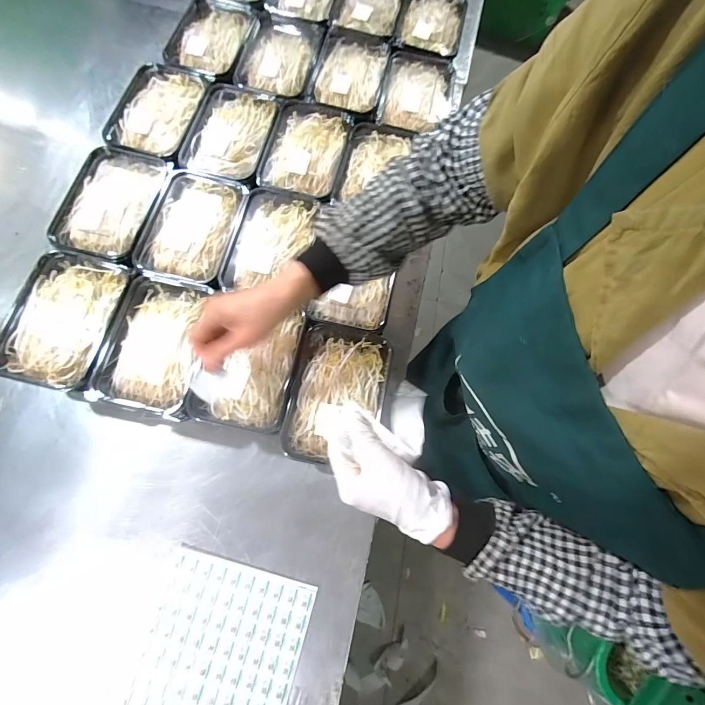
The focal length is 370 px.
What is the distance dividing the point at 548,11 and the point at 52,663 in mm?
2988

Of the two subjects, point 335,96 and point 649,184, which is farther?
point 335,96

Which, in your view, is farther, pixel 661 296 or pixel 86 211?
pixel 86 211

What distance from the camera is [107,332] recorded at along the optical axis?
19.35 inches

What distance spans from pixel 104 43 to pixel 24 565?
1.006 m

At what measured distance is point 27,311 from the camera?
0.480m

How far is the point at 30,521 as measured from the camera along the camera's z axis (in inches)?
20.82

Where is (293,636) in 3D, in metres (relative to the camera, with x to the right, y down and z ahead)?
(-0.081, 0.390, 0.505)

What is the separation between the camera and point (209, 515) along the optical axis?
0.543 meters

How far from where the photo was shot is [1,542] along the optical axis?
0.517 metres

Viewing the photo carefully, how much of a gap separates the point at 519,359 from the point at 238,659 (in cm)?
54.3

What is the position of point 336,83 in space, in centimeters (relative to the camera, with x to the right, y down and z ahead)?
(-2.8, -46.8, 63.9)

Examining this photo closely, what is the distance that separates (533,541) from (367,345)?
0.289 meters

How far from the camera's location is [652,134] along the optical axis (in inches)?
7.22

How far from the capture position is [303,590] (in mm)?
522

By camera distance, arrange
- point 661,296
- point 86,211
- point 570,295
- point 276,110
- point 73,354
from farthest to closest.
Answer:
point 276,110
point 86,211
point 73,354
point 570,295
point 661,296

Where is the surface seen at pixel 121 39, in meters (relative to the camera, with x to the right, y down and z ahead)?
(-0.494, -0.669, 0.787)

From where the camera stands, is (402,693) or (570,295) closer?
(570,295)

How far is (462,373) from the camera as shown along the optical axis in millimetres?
325

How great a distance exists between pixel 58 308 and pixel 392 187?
0.451 metres

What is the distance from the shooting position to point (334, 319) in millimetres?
526

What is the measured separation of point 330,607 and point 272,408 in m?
0.297

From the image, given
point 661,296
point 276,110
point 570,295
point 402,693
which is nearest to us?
point 661,296
